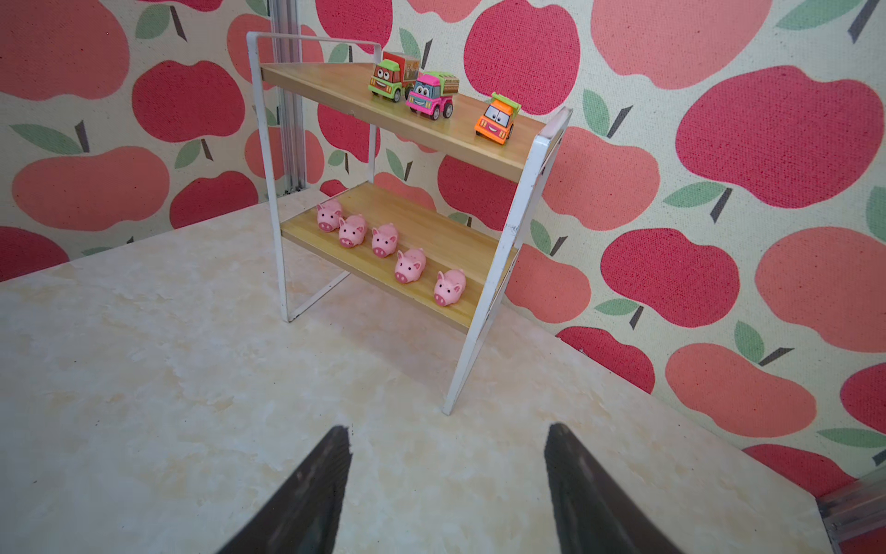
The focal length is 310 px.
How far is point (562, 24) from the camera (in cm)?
43.9
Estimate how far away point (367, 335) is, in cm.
50.6
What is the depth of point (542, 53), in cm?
46.3
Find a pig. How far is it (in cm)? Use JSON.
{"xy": [450, 281], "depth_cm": 35.4}
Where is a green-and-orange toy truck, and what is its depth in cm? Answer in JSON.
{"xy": [493, 125], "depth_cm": 27.2}
